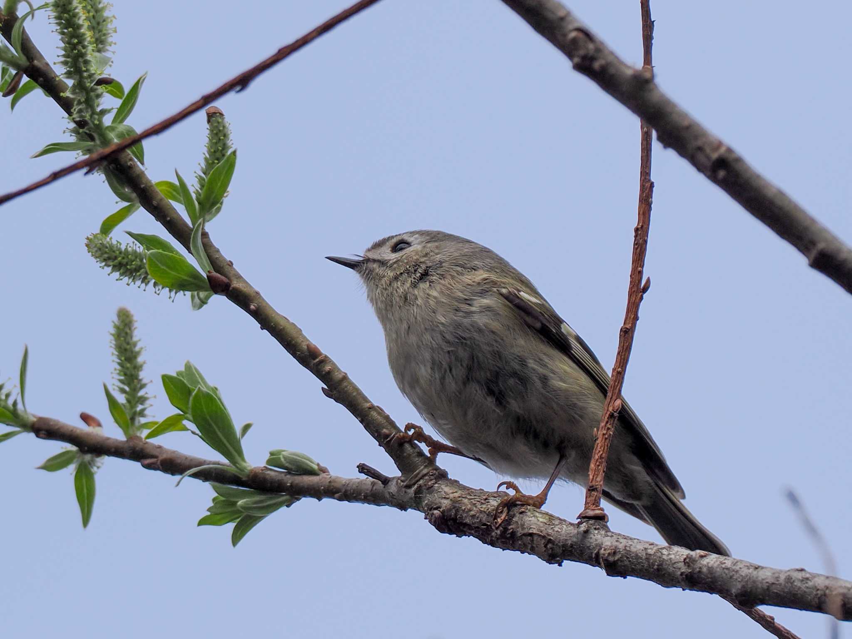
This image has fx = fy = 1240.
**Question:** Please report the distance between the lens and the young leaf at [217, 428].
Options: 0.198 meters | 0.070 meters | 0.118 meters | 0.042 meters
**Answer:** 0.198 meters

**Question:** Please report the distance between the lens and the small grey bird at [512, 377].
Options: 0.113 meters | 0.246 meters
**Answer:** 0.246 meters

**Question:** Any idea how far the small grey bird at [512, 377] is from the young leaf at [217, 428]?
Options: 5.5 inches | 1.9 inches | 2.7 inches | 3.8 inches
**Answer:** 2.7 inches

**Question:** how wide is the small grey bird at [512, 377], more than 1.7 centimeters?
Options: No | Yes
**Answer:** Yes

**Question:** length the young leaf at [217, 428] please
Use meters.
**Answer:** 0.015 meters

